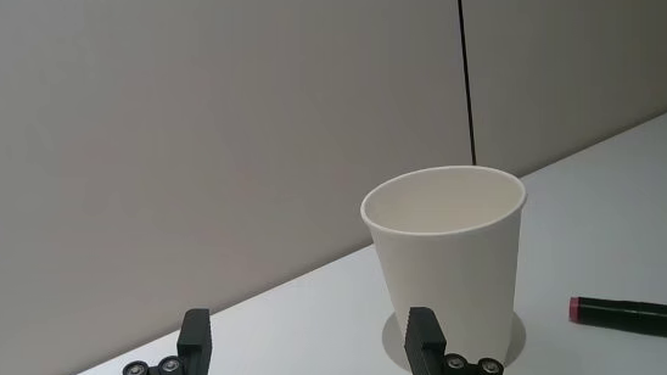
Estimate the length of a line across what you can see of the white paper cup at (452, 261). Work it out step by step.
Actual size: about 7.3 cm
Edge pixels: (378, 254), (516, 267)
Size in the image = sqrt((516 - 378)^2 + (267 - 254)^2) = 139 px
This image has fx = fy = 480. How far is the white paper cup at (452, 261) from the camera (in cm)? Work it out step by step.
Depth = focal length * actual size / size in the image = 480 * 7.3 / 139 = 25.2 cm
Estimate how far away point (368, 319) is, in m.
0.369
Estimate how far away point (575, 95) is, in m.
0.522
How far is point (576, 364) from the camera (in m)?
0.281
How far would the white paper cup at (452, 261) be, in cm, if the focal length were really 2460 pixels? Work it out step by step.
Depth = focal length * actual size / size in the image = 2460 * 7.3 / 139 = 129.2 cm
